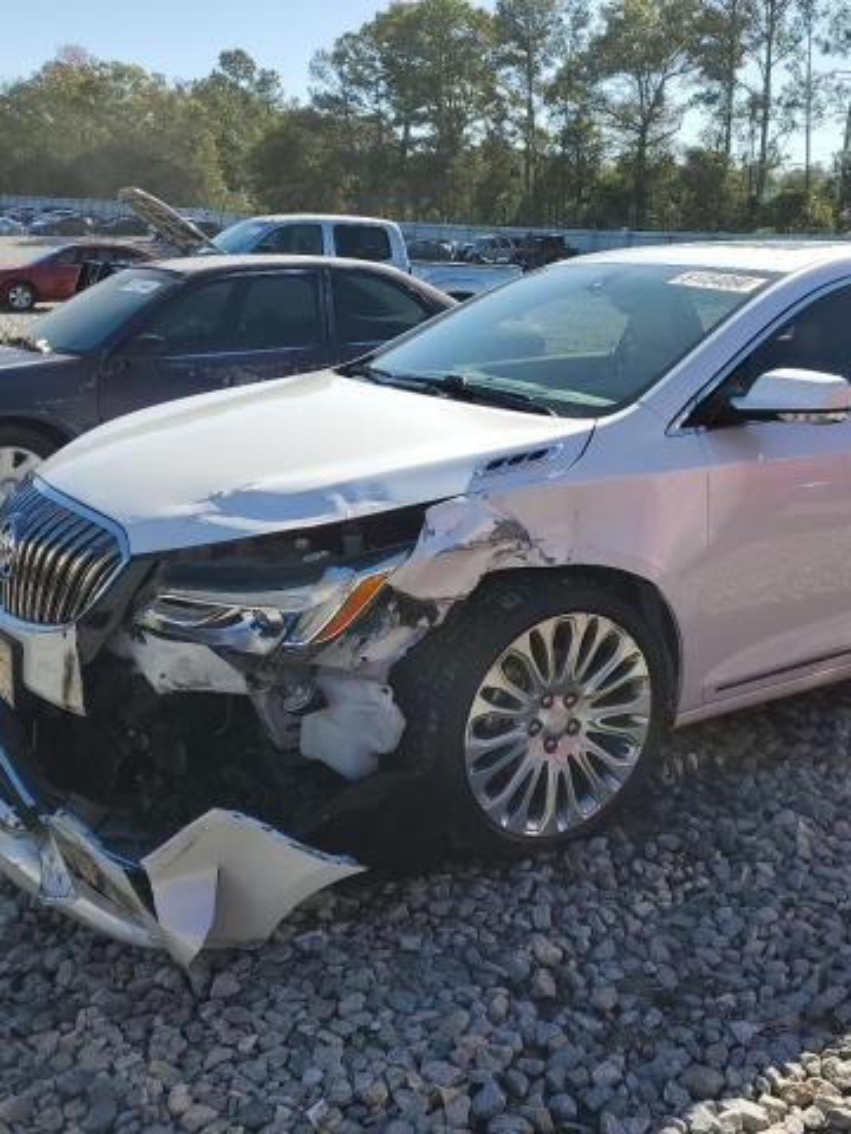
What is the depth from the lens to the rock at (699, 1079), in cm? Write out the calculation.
Edges: (680, 1082), (725, 1082)
Physical span across the view ≈ 9.9 cm
Span in the image = 725 - 680 = 45 px
Focal length ≈ 1210 px
Distance = focal length × physical span / span in the image = 1210 × 9.9 / 45 = 266.2 cm
